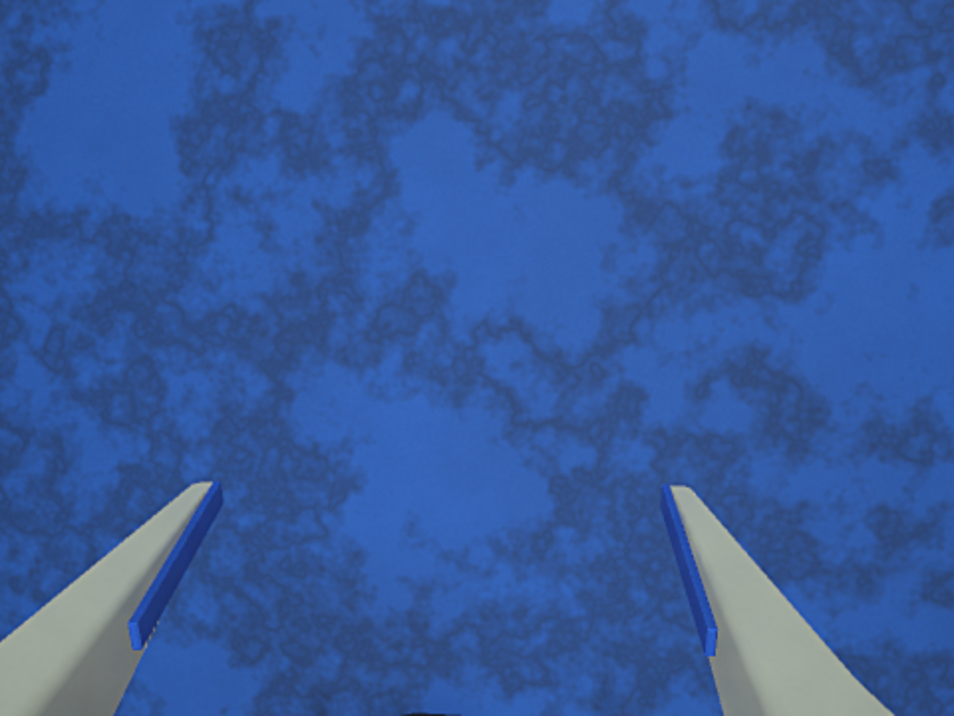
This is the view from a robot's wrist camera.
Q: Point (66, 305): left or right of the hand?
A: Left.
Q: How far would the fingers have to move in a straight line to touch point (402, 223) in cm?
A: 12.3 centimeters.
Q: Tell me how much farther the gripper must advance to line up with point (66, 305). Answer in cm.
A: 12.2 centimeters.
